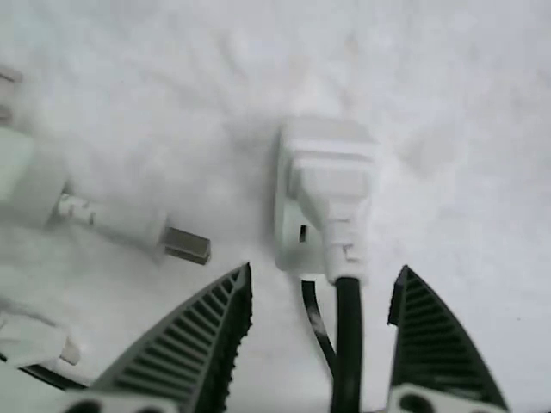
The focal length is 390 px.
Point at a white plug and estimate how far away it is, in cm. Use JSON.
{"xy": [325, 168], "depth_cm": 11.7}
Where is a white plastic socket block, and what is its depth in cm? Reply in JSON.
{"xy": [339, 141], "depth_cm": 12.0}
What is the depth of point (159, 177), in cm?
13.2
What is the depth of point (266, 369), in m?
0.188
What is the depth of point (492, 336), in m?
0.183
